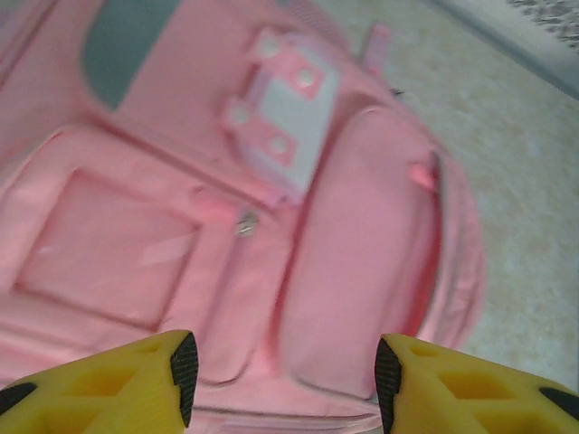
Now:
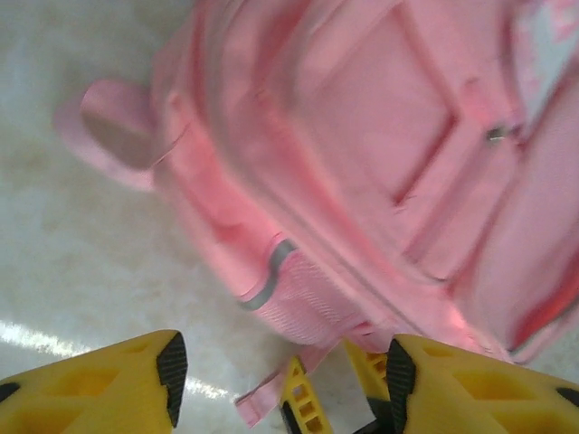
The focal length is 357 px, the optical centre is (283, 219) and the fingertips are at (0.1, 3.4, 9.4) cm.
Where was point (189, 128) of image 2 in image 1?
out of view
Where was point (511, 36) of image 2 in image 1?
[229, 132]
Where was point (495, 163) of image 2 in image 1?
[253, 250]
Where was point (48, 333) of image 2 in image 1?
out of view
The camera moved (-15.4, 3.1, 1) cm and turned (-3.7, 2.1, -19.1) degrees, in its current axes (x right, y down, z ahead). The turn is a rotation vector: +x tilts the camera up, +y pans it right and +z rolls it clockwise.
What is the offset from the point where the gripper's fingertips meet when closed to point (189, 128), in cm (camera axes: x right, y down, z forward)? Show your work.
In image 1: out of view, so can't triangulate
Depth by eye: about 15.1 cm
Right of the camera = (x - centre x) * depth / focal length = (189 - 283) * 15.1 / 357 = -4.0 cm
Down from the camera = (y - centre y) * depth / focal length = (128 - 219) * 15.1 / 357 = -3.8 cm
From the fingertips = (right, down, depth) - fingertips = (-4.0, -3.8, 15.1) - (0.1, 3.4, 9.4) = (-4.1, -7.2, 5.7) cm
Between the fingers? no
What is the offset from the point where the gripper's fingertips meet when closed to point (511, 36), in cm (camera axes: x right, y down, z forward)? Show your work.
In image 1: (229, 132)
Lens distortion: small
With the camera's turn undone = (229, 132) rotated by (3.7, -2.1, 19.1) degrees = (251, 92)
Parallax in x = 251 - 511 = -260 px
Pixels from centre = 251 - 283 = -32 px
Depth = (focal length * move right - pixels from centre * move ahead) / parallax = (357 * (-15.4) - (-32) * 1) / (-260) = (-5497.8 - (-32)) / (-260) = -5465.8 / (-260) = 21.0 cm
Right of the camera: about 13.6 cm
Down from the camera: about -11.0 cm
From the fingertips = (right, down, depth) - fingertips = (13.6, -11.0, 21.0) - (0.1, 3.4, 9.4) = (13.5, -14.4, 11.6) cm
Between the fingers? no
